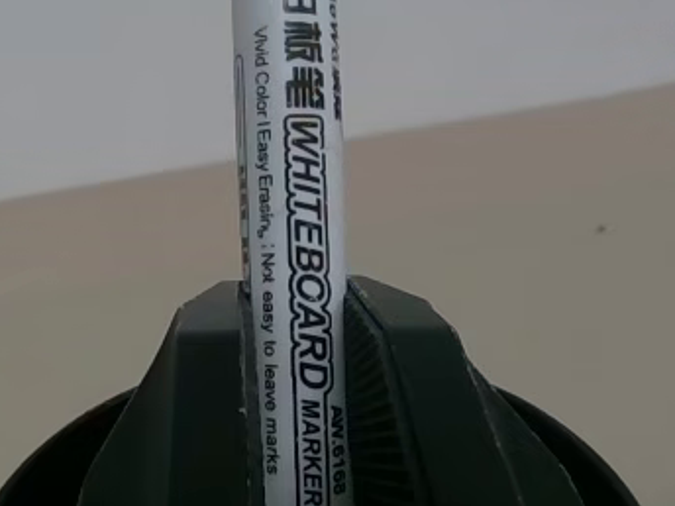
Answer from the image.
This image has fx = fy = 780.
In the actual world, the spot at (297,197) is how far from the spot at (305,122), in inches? Roughly 0.3in
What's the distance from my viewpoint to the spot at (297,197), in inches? Roughly 3.4in
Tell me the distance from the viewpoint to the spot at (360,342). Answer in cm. Roughly 8.1cm
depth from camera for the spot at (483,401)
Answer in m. Roughly 0.071m
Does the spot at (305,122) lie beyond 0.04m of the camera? Yes
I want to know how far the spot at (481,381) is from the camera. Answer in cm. Roughly 7.5cm
